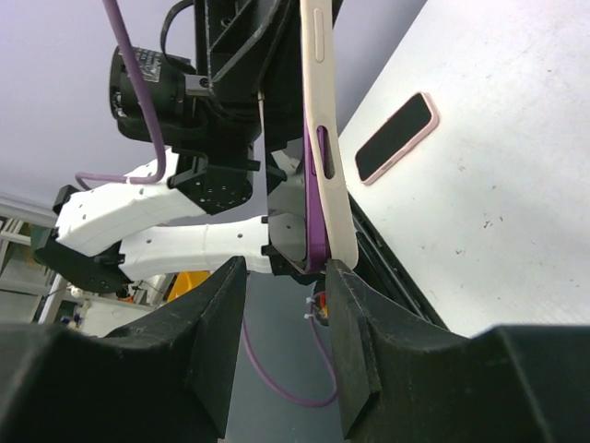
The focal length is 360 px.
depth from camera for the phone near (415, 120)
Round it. Roughly 20 inches.
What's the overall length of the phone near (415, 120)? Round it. Roughly 6 inches.
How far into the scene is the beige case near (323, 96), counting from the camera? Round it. Roughly 5 inches.
